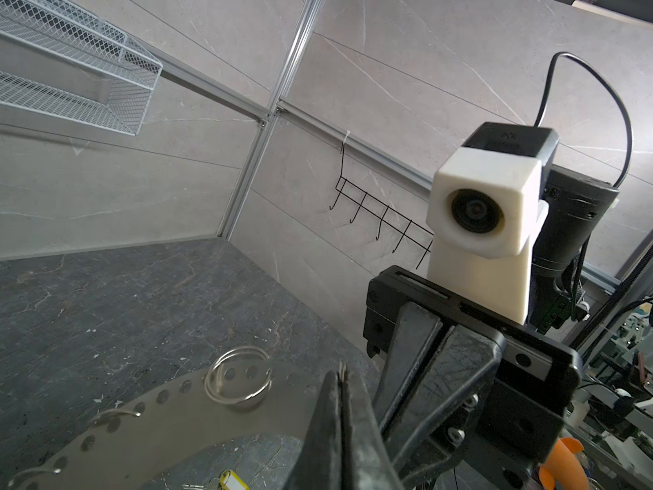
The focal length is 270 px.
What depth does the camera see the surface at (435, 475) at? The surface at (435, 475) sits about 125 mm away.
Estimate the distance from the camera to the surface at (33, 59). Maybe 441 mm.
Determine the distance from the surface at (33, 59) to the surface at (61, 335). approx 403 mm
Relative to the camera, is the surface at (61, 335) nearer than the surface at (74, 270)? Yes or no? Yes
I'd like the distance from the camera to the surface at (628, 174). Around 544 mm.
depth from camera for the surface at (349, 47) The camera is 782 mm from the surface at (349, 47).
Tell me the distance from the camera to the surface at (99, 173). I'd say 605 mm.
